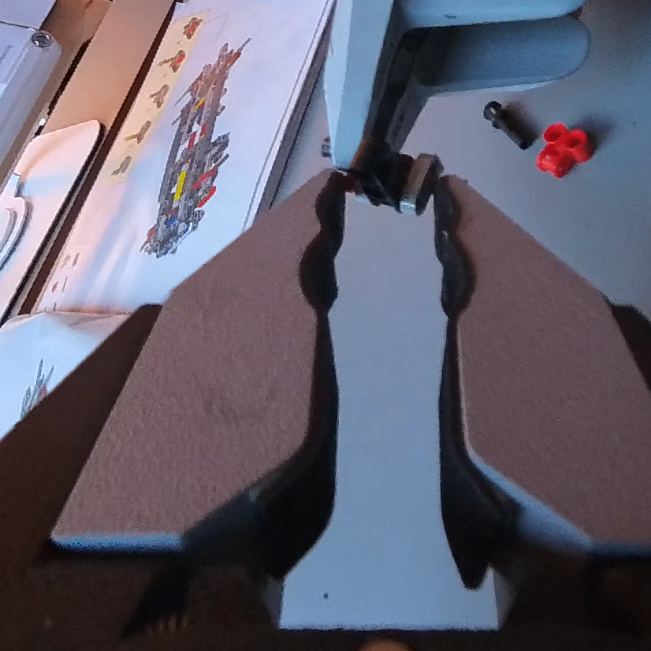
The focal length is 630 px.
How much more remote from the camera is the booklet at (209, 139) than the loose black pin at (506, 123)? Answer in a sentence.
The difference in camera distance, the booklet at (209, 139) minus the loose black pin at (506, 123), is 147 millimeters.

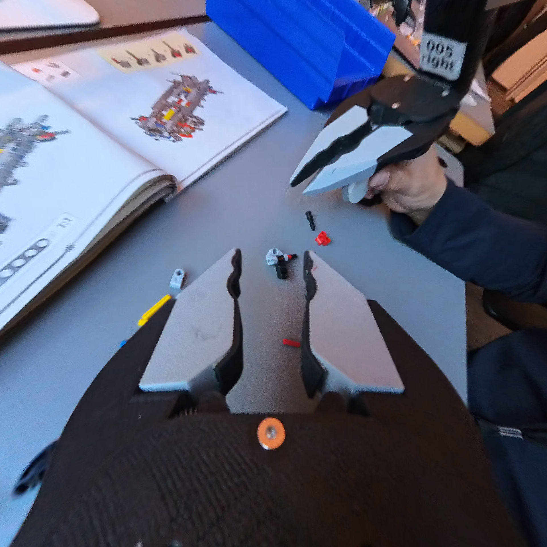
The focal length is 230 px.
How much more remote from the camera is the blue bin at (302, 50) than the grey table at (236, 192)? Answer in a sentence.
The difference in camera distance, the blue bin at (302, 50) minus the grey table at (236, 192), is 92 millimeters.

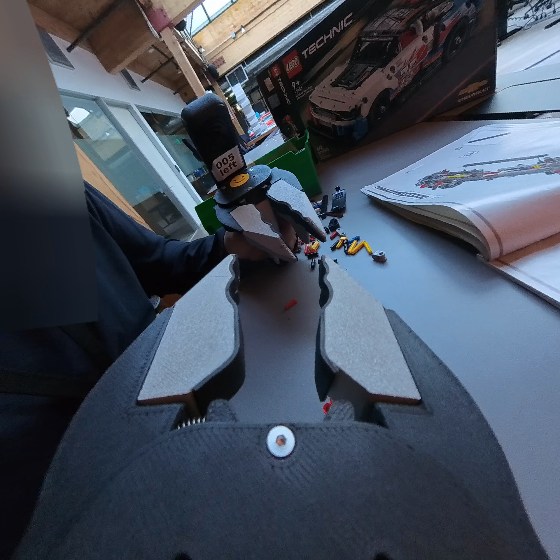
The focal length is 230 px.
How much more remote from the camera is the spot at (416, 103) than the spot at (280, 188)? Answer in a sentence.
The difference in camera distance, the spot at (416, 103) minus the spot at (280, 188), is 263 millimeters.

